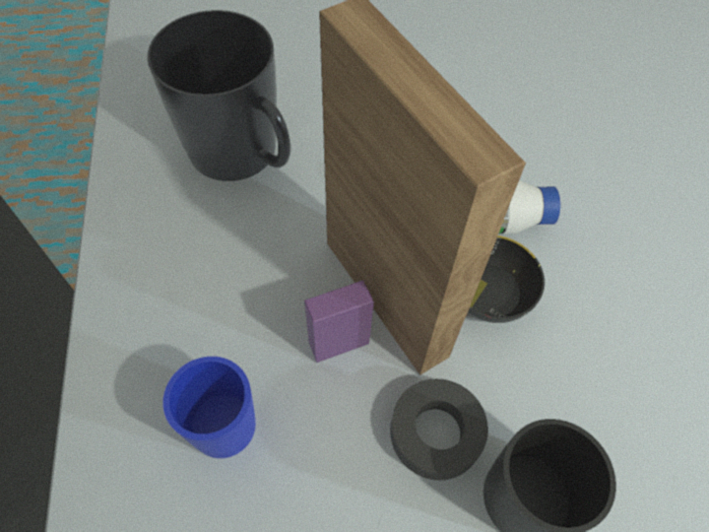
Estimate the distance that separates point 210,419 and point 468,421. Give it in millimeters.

170

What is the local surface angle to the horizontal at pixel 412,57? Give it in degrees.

0

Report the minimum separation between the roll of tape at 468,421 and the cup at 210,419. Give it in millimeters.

89

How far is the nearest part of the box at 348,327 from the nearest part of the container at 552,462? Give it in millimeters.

115

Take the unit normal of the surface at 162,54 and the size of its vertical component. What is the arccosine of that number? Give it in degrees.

88

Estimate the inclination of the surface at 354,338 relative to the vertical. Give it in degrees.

0

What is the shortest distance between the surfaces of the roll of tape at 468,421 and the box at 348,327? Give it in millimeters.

47

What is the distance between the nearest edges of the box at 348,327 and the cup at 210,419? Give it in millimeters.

50

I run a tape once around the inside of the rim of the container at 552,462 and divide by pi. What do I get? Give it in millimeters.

55

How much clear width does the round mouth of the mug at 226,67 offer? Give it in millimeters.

88

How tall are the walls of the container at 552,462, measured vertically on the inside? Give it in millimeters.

66

